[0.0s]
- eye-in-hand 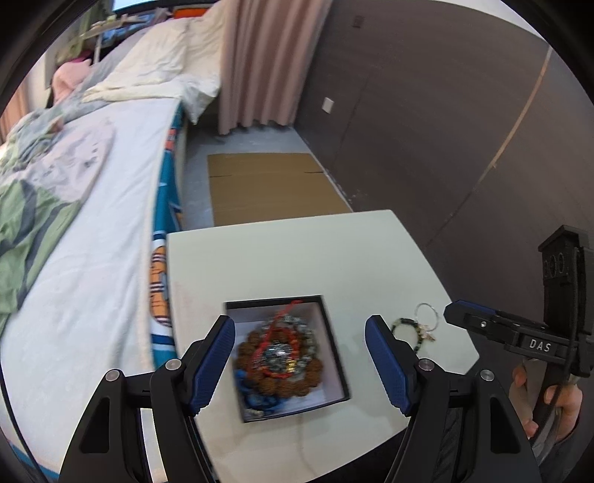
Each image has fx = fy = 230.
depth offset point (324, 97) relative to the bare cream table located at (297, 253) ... 84.8 cm
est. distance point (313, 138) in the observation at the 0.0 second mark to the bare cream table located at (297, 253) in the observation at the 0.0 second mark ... 133.9 cm
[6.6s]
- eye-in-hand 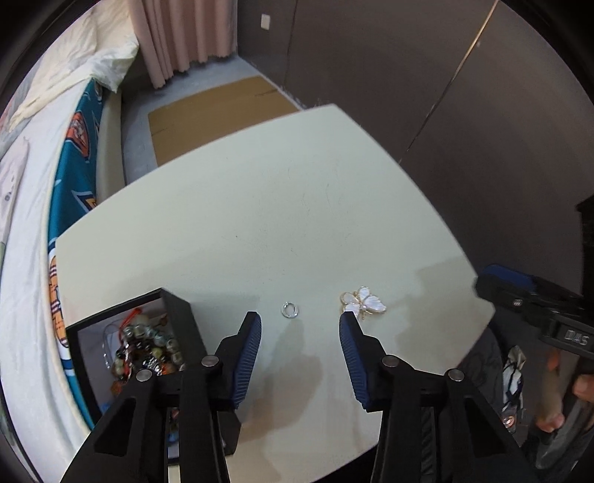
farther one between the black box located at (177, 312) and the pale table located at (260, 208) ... the pale table
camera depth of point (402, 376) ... 6.6 cm
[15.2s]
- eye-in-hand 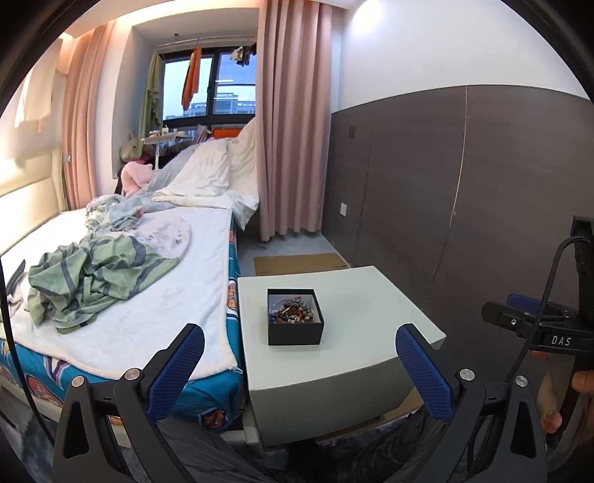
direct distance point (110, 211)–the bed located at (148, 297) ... 76.0 cm
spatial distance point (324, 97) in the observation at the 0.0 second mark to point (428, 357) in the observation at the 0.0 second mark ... 148.8 cm
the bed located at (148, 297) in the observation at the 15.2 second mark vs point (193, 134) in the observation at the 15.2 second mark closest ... the bed located at (148, 297) in the observation at the 15.2 second mark
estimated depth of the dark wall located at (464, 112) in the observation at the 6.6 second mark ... 35.4 cm
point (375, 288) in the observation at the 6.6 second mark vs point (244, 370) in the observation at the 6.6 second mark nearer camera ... point (244, 370) in the observation at the 6.6 second mark
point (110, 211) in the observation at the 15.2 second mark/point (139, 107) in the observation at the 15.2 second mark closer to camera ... point (110, 211) in the observation at the 15.2 second mark
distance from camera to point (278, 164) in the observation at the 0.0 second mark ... 127.6 cm
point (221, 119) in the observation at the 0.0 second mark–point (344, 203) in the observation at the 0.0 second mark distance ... 91.4 cm
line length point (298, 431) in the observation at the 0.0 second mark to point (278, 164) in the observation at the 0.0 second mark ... 131.5 cm
